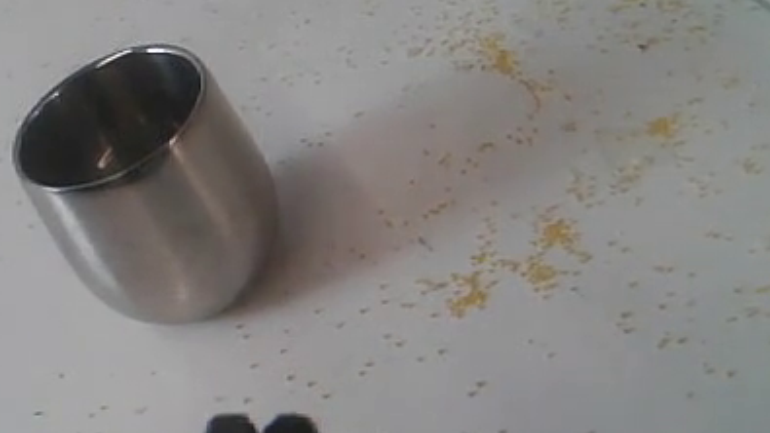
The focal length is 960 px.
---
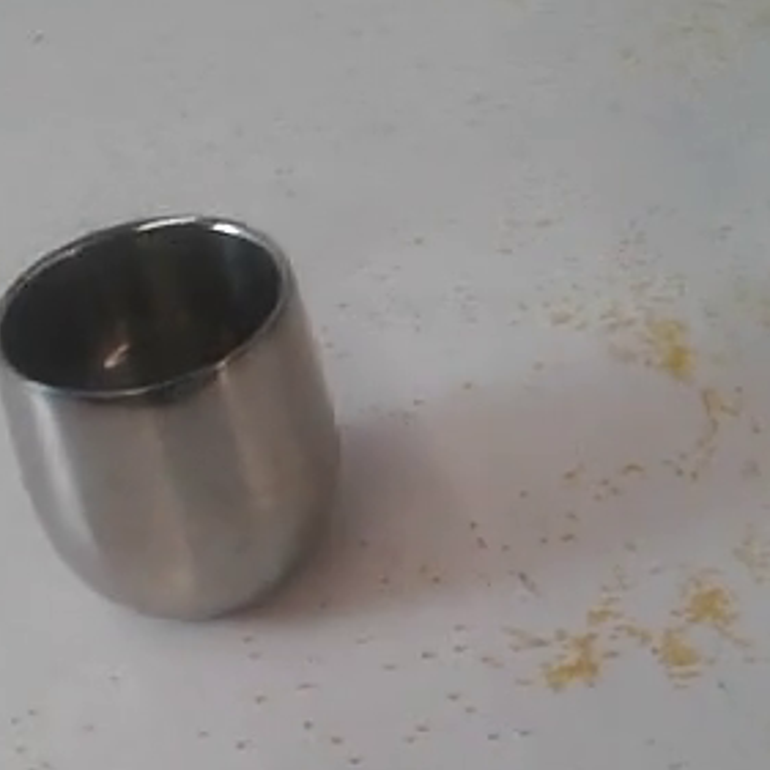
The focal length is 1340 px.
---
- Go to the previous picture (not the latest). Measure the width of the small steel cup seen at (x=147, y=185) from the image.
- 7.0 centimeters
